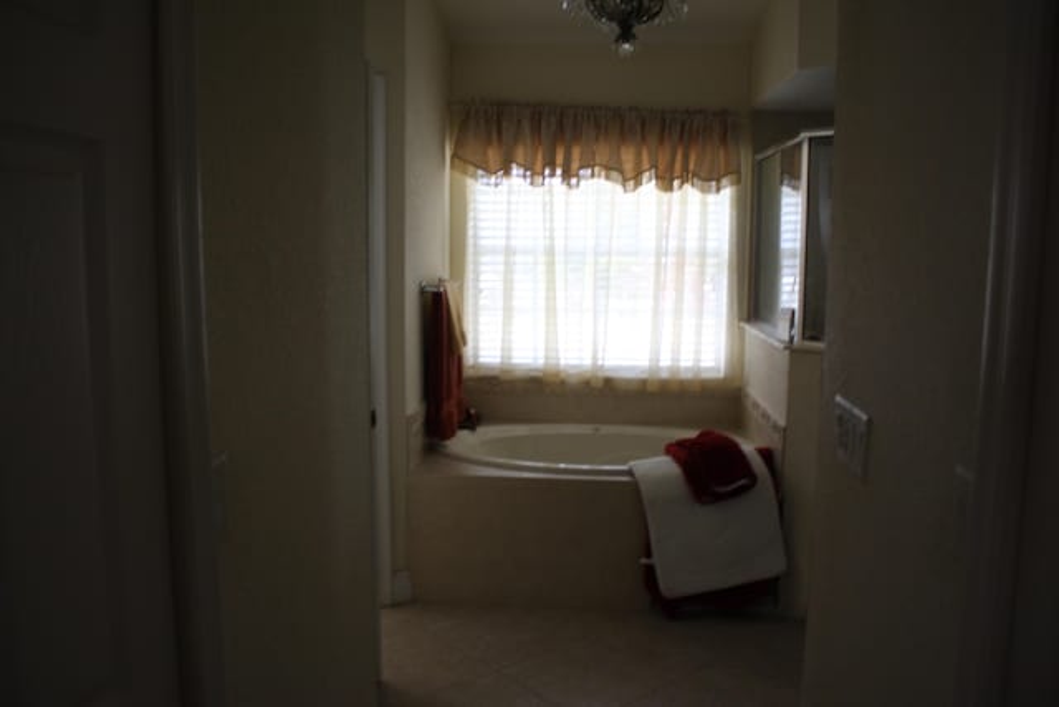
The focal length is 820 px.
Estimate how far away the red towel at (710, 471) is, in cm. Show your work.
Opposite edges: (699, 430), (733, 498)
Physical span ≈ 29.9 cm
Span in the image = sqrt((733 - 699)^2 + (498 - 430)^2) = 76 px
Distance from the camera = focal length * physical span / span in the image = 820 * 29.9 / 76 = 322.6 cm
